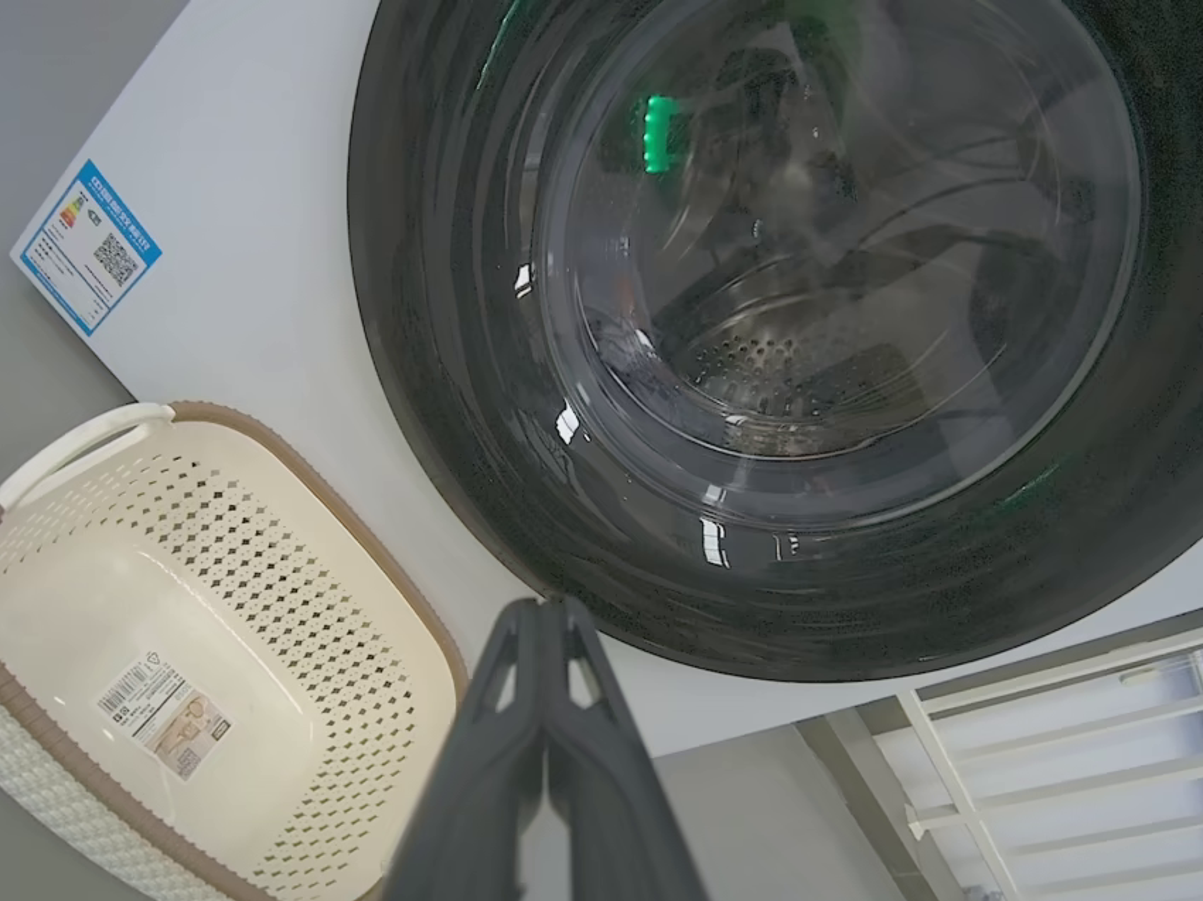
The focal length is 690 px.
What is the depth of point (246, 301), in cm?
42.4
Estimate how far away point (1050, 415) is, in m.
0.336
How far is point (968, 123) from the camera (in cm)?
31.2
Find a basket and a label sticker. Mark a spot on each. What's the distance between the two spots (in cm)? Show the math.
Basket: pixel (196, 676), depth ≈ 47.2 cm
Label sticker: pixel (94, 252), depth ≈ 43.7 cm
Difference across the image ≈ 28.5 cm
Depth difference = 47.2 - 43.7 = 3.5 cm
Total distance = √(difference across the image² + depth difference²) = √(28.5² + 3.5²) = 28.7 cm
